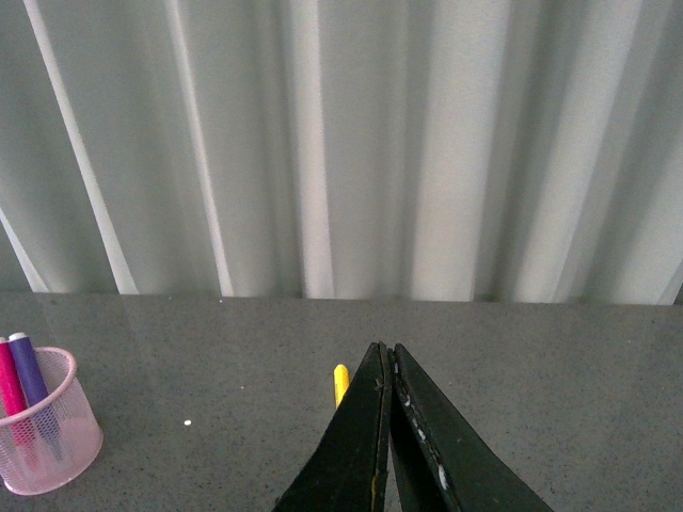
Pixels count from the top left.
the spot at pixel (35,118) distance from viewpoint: 564 mm
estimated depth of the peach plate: Not in frame
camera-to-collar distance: No collar in view
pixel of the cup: (49,449)
